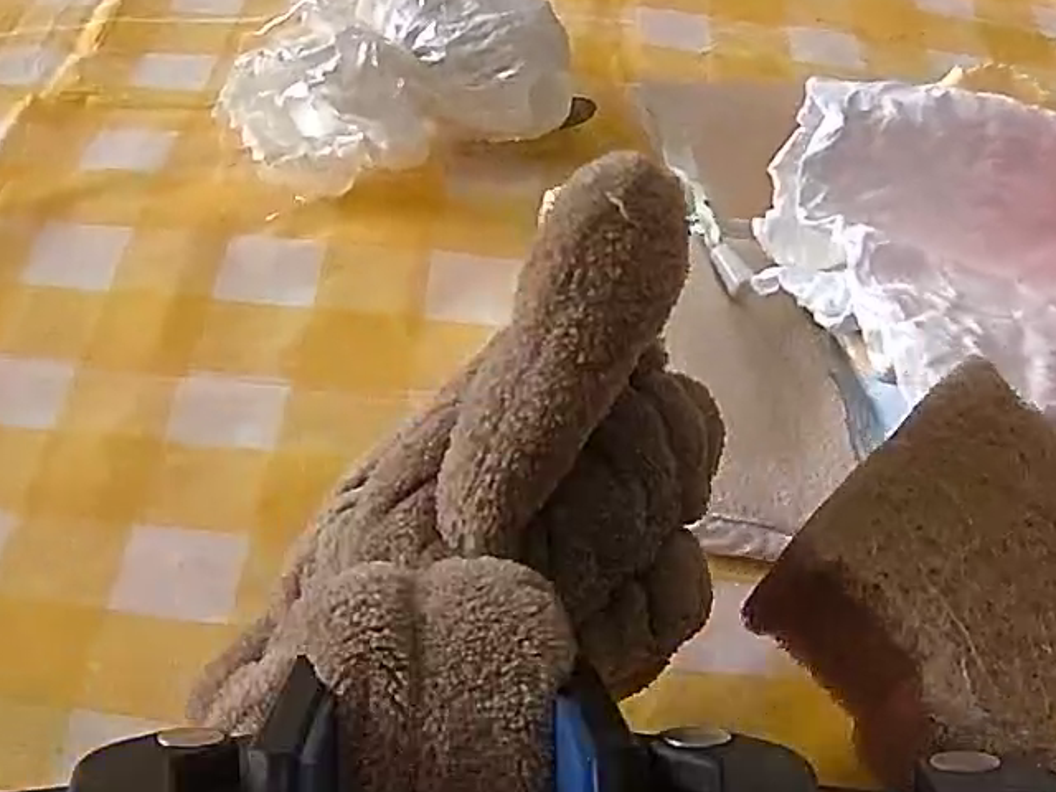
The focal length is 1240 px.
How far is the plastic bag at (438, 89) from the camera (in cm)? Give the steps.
Actual span ≈ 9.9 cm
Edges: (270, 24), (548, 132)
Apparent span = √((548 - 270)² + (132 - 24)²) = 298 px
Distance = focal length × actual span / apparent span = 1240 × 9.9 / 298 = 41.2 cm
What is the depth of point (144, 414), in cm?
33.7
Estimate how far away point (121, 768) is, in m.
0.098
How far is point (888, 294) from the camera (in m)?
0.287
